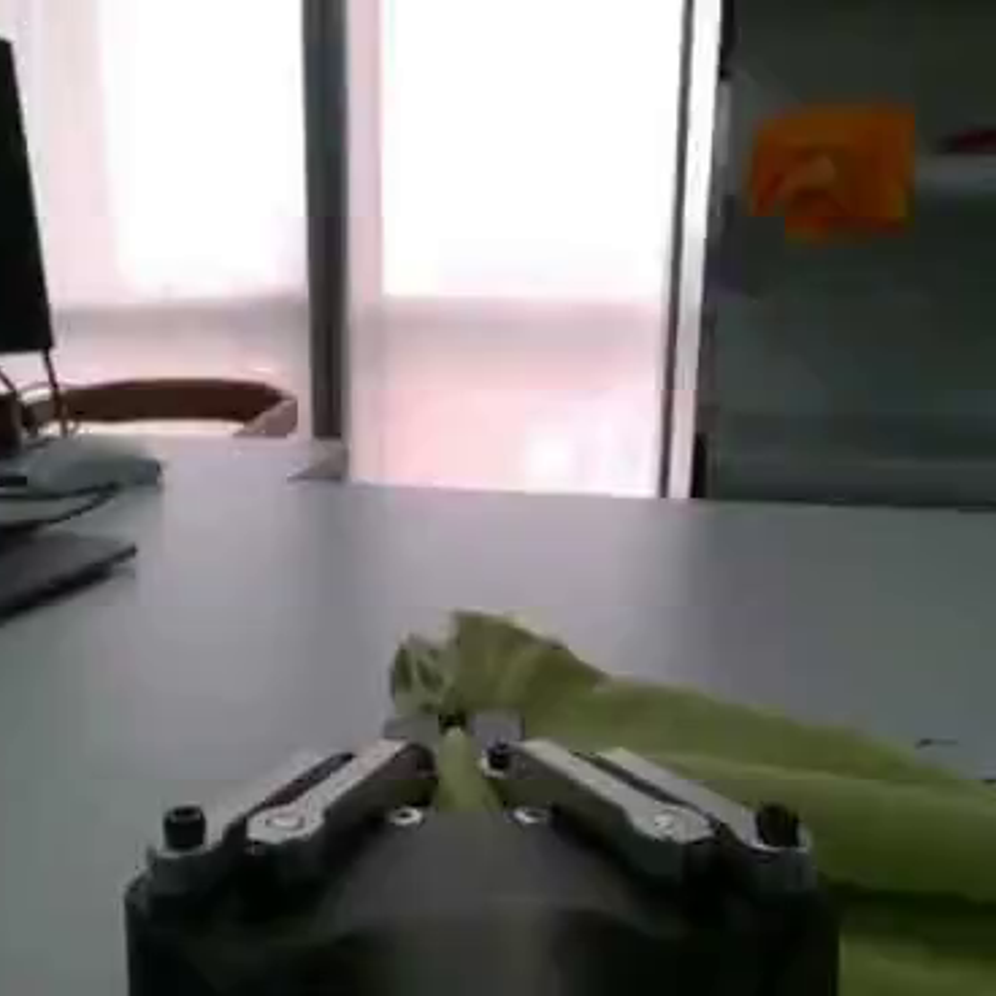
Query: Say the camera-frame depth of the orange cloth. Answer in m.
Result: around 1.052 metres
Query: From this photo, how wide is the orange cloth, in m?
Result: around 0.182 metres
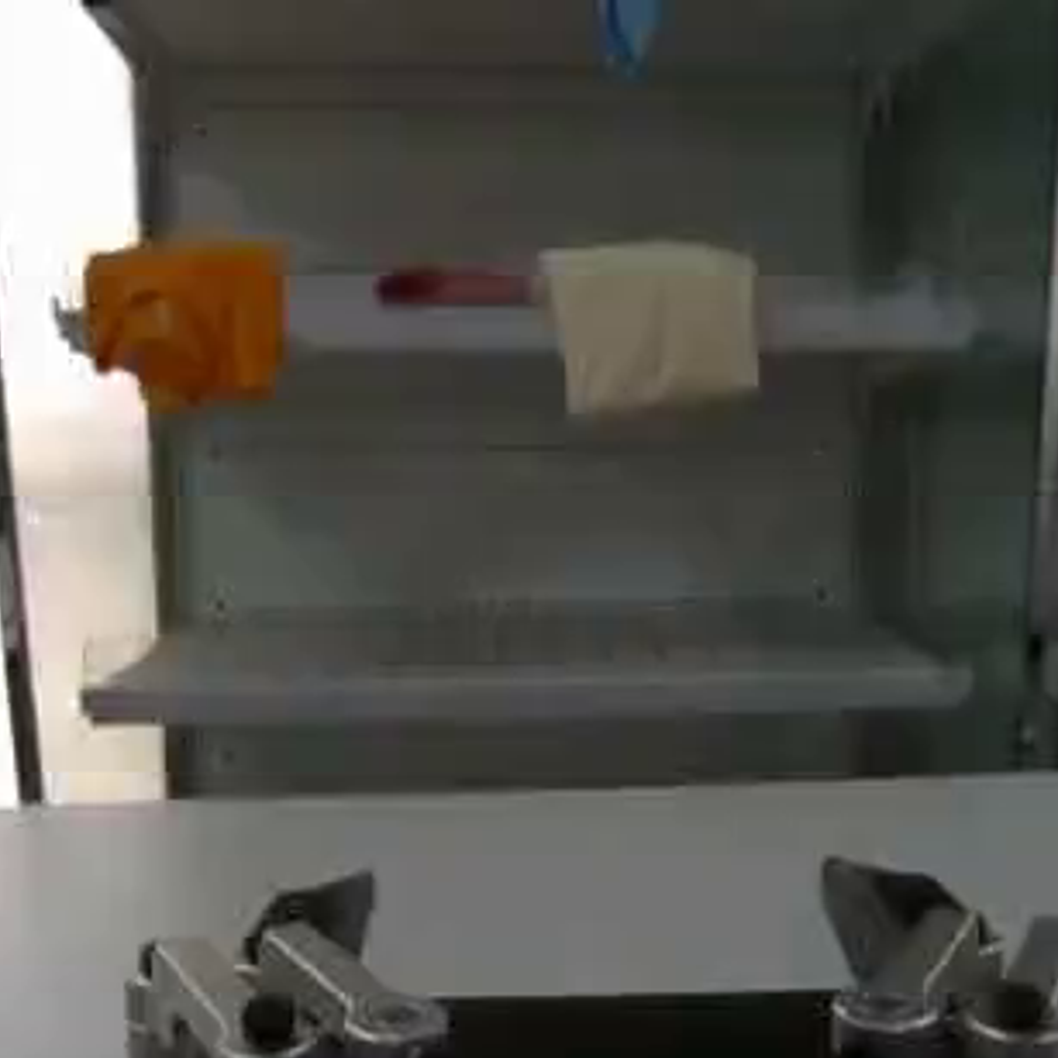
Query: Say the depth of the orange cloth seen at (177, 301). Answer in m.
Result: around 1.064 metres
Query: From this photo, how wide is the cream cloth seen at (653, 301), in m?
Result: around 0.195 metres
